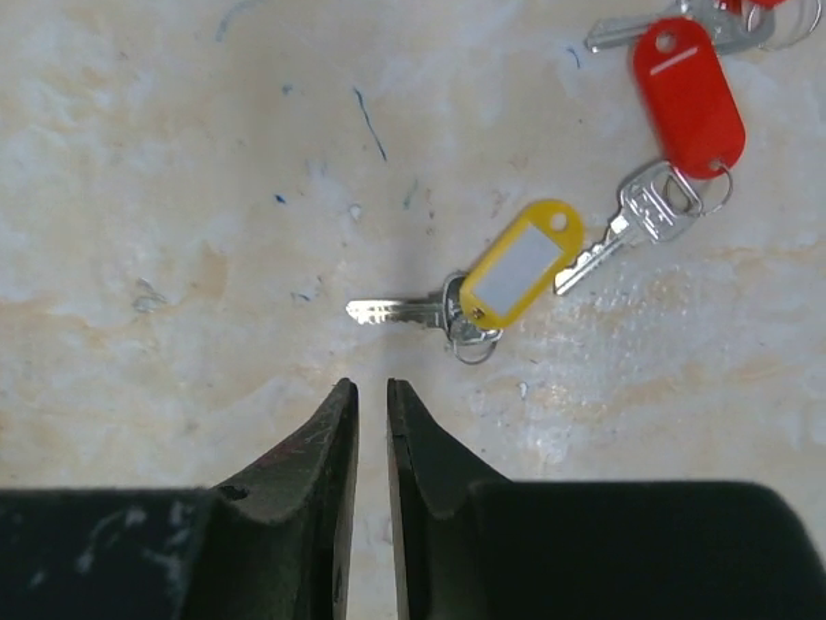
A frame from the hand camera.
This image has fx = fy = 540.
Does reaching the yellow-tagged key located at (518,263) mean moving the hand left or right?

right

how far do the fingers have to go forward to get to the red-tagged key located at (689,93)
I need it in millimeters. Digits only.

72

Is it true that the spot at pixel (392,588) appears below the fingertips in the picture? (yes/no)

yes

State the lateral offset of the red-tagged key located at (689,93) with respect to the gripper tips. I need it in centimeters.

9.4 to the right

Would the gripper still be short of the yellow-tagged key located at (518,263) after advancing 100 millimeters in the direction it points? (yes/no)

no

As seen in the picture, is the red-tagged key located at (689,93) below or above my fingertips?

above

